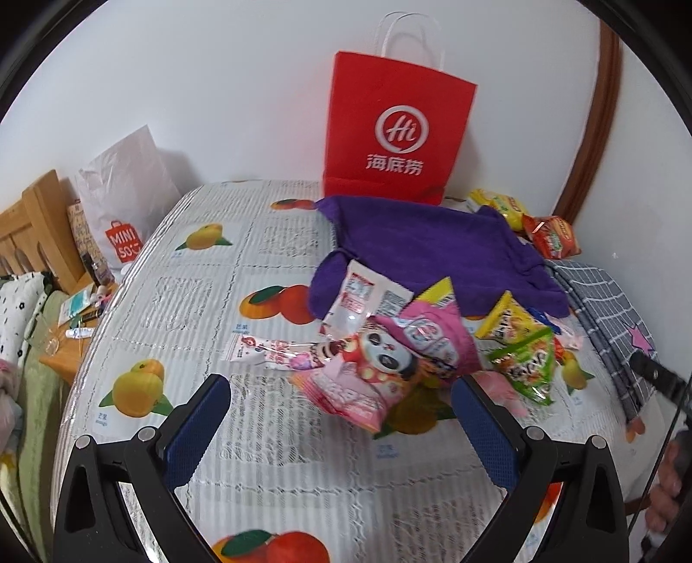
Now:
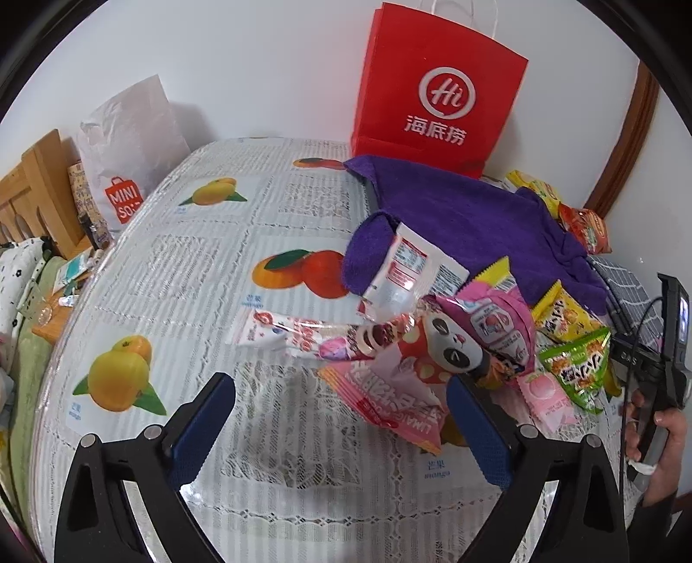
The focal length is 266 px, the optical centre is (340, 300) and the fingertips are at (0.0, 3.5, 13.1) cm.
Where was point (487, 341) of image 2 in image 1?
[420, 348]
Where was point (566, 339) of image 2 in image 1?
[513, 342]
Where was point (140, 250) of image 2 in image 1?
[146, 290]
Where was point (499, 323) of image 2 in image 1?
[428, 333]
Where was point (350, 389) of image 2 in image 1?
[312, 389]
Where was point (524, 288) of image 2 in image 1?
[470, 302]
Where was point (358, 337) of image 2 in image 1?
[318, 351]
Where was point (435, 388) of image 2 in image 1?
[376, 386]
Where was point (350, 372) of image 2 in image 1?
[310, 376]
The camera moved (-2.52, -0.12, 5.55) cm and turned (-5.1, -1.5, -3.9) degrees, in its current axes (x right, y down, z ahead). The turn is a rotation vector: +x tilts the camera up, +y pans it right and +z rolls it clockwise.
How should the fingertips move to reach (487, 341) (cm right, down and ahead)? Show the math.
Same point in image 1: (420, 348)
Lens distortion: too large to triangulate
Depth ≈ 14.3 cm
Right of the camera ≈ 9.0 cm
Down from the camera ≈ 2.5 cm
From the fingertips = (right, down, depth) − fingertips = (9.0, 2.5, 14.3) − (0.0, 3.5, 13.1) = (9.0, -1.0, 1.2) cm
Is that point where the fingertips would close? no
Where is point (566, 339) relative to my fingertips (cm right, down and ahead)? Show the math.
Same point in image 1: (513, 342)
Lens distortion: too large to triangulate
Depth ≈ 17.8 cm
Right of the camera ≈ 21.0 cm
Down from the camera ≈ 3.6 cm
From the fingertips = (right, down, depth) − fingertips = (21.0, 3.6, 17.8) − (0.0, 3.5, 13.1) = (21.0, 0.1, 4.7) cm
Is that point where the fingertips would close? no
